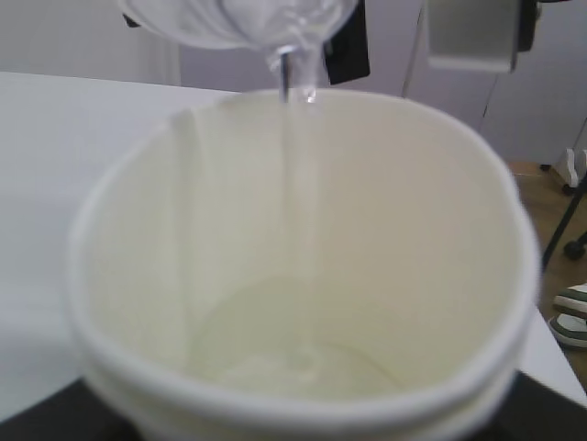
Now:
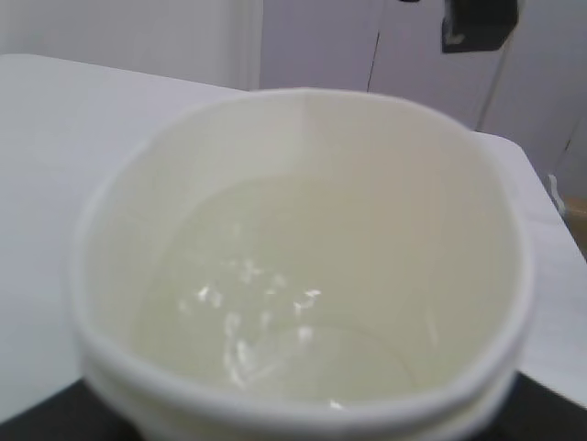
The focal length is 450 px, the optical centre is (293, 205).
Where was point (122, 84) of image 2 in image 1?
[13, 87]
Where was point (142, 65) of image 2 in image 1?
[45, 66]
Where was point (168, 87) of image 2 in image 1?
[65, 86]
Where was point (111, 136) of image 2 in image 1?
[0, 144]
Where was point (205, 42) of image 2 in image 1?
[115, 37]
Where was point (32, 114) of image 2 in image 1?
out of view
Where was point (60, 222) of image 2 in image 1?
out of view
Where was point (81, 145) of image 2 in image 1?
out of view
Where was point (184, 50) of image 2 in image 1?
[92, 47]
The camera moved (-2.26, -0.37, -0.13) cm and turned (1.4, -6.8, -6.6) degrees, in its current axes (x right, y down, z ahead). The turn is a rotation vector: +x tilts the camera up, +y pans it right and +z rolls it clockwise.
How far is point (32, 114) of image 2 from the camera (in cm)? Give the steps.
In image 1: out of view, so can't triangulate
Depth: about 36.4 cm
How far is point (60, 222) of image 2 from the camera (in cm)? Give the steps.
In image 1: out of view, so can't triangulate
Depth: about 25.2 cm
